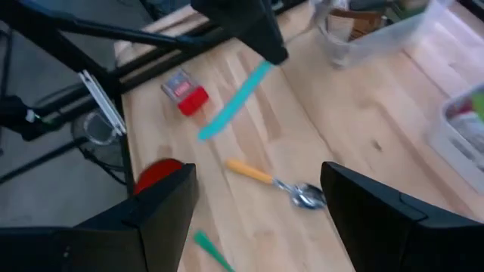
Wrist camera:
Give me the side offset to the teal handle at 200,238, measured from the fingertips. I need it in cm. Just the number. Positive means left.

+8.0

How far does the hand have to reach forward to get level with the teal handle at 200,238? I need it in cm. Just the number.

24.0

gripper cam: up or down to line up with the teal handle at 200,238?

down

